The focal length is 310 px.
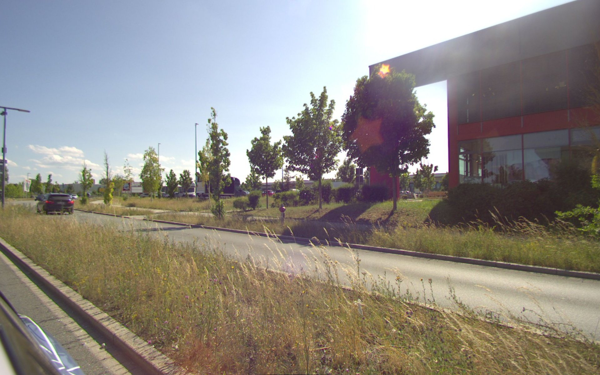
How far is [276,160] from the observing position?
77.8 feet

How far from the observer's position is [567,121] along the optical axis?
1779cm

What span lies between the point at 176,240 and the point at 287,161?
11300 millimetres

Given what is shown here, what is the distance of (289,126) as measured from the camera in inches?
845

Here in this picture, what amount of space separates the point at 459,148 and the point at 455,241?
590 inches

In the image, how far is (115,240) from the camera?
818 centimetres

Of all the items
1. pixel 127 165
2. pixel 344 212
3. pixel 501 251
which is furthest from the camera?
pixel 127 165

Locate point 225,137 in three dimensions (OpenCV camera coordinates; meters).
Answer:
(-3.79, -2.59, 16.84)

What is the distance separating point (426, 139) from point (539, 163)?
7.88 meters

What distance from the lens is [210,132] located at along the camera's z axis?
663 inches

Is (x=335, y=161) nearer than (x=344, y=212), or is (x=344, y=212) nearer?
(x=344, y=212)

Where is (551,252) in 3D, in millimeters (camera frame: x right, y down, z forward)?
(5770, 1451, 7021)

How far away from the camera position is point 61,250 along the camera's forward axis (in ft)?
22.9

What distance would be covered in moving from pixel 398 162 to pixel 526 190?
5894 mm

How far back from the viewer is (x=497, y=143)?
2531cm

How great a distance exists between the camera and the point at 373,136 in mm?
15402

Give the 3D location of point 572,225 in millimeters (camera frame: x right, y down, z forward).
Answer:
(10421, 1419, 11712)

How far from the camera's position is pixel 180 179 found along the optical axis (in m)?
45.9

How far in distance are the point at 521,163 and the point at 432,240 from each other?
51.4 ft

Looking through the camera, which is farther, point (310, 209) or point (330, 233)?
point (310, 209)

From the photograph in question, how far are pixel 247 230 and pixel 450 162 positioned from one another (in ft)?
53.0

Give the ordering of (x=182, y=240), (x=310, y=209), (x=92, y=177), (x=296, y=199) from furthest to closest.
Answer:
(x=92, y=177)
(x=296, y=199)
(x=310, y=209)
(x=182, y=240)

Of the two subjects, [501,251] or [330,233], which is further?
[330,233]
